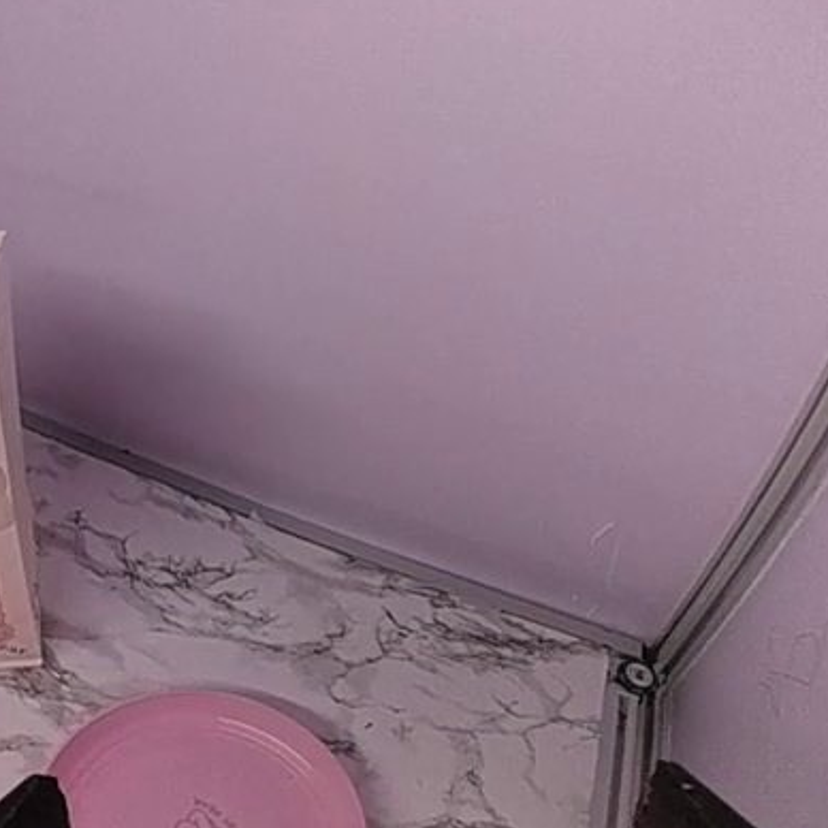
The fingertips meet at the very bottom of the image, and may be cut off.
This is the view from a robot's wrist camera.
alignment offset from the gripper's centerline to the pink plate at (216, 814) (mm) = left: 81, down: 296
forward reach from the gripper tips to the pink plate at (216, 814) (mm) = 210
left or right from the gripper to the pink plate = left
